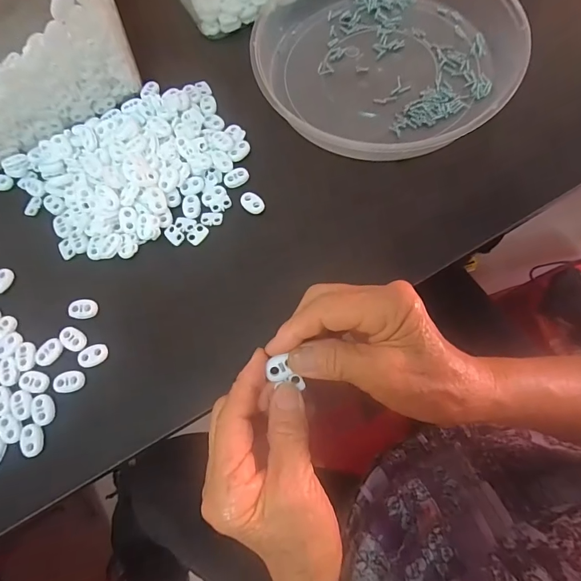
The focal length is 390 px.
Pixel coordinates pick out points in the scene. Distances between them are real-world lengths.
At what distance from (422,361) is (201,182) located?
0.791 ft

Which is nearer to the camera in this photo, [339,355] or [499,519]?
[339,355]

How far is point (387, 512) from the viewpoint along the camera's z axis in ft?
1.013

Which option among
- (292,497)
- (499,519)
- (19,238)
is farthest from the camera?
(19,238)

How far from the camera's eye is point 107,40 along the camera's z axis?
1.054 feet

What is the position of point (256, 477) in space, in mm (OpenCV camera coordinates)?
(-18, 98, 201)

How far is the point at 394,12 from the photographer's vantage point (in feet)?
1.290

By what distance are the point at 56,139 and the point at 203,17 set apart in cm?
19.3

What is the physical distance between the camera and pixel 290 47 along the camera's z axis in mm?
385

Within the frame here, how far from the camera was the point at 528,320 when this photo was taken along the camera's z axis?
60.8 centimetres

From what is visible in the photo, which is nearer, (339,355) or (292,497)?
(292,497)

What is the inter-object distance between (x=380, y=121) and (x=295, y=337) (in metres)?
0.239

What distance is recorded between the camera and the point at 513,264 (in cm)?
106.0

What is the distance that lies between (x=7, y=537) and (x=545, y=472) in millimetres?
855

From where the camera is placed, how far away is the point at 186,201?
1.095ft

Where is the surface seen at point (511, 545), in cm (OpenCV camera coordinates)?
(13.0, 15.1, 22.7)

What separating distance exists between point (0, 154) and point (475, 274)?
1074 mm

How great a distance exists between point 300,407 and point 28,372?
0.216 m

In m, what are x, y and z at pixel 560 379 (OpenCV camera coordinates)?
(0.160, 0.053, 0.227)

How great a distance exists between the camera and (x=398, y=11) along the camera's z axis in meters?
0.393

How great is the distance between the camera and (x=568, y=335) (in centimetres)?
57.3

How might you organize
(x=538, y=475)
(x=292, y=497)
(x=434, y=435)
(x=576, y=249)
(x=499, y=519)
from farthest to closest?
(x=576, y=249) → (x=434, y=435) → (x=538, y=475) → (x=499, y=519) → (x=292, y=497)

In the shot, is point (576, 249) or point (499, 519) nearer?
point (499, 519)
